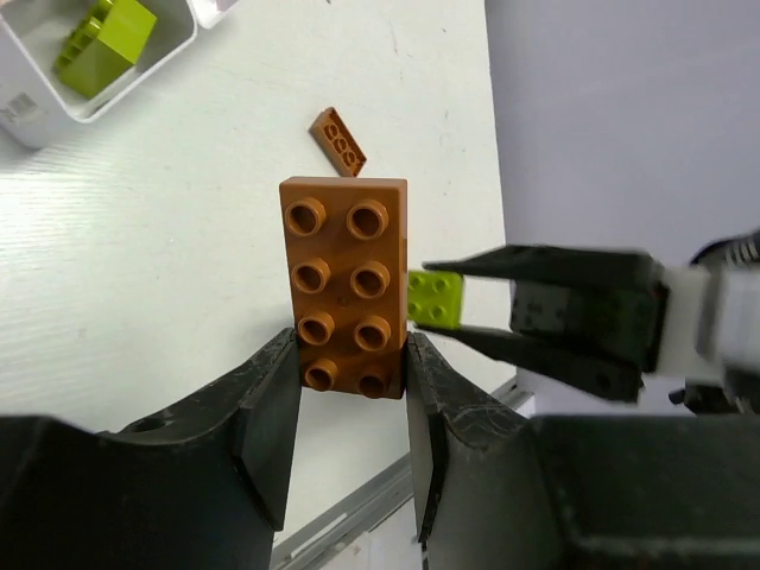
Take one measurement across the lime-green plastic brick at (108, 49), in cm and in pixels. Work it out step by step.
Actual size ~ 3.1 cm
Endpoints: (79, 25), (130, 67)
Size in pixels = sqrt((130 - 79)**2 + (67 - 25)**2) = 66 px
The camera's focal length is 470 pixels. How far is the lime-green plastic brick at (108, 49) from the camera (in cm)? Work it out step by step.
Depth = focal length * actual size / size in pixels = 470 * 3.1 / 66 = 22.1 cm
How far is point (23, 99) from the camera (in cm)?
21.1
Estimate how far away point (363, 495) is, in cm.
47.3
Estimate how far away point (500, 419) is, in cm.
7.7
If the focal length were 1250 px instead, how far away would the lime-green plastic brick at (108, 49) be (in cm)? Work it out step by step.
Depth = focal length * actual size / size in pixels = 1250 * 3.1 / 66 = 58.7 cm
